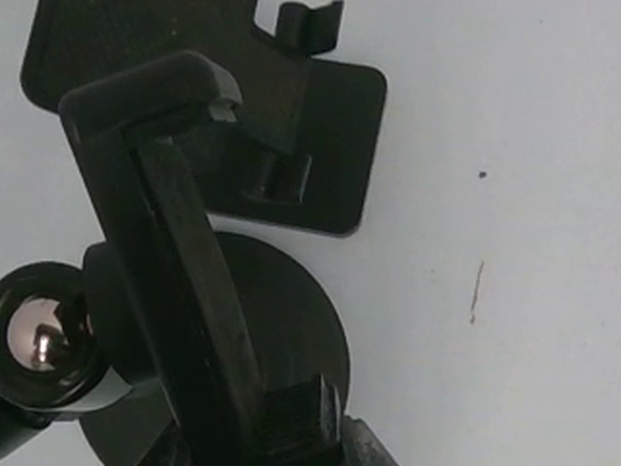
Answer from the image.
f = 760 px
Range to the spot at column 117, row 217?
1) 121 mm
2) 211 mm
=> 1)
Which of the spot at column 198, row 358 or the spot at column 80, row 26 is the shorter distance from the camera?
1) the spot at column 198, row 358
2) the spot at column 80, row 26
=> 1)
Does the spot at column 219, row 360 sit beyond the 57 mm mark from the camera?
1) No
2) Yes
=> 2)
